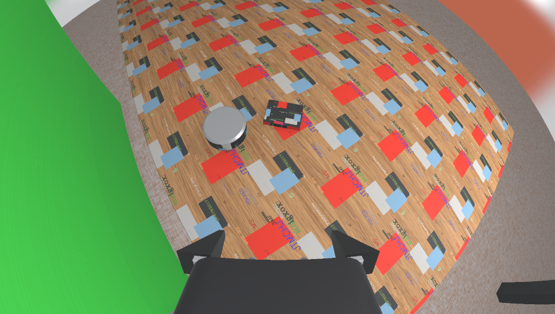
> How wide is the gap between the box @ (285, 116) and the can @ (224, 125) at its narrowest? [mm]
Approximately 33mm
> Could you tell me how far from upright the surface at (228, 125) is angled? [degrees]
Approximately 90 degrees
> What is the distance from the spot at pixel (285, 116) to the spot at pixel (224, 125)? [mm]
Approximately 124mm
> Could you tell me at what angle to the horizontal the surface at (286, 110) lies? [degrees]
Approximately 0 degrees
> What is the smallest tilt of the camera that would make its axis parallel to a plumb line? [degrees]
Approximately 22 degrees
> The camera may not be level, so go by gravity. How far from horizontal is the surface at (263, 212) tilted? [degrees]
Approximately 0 degrees
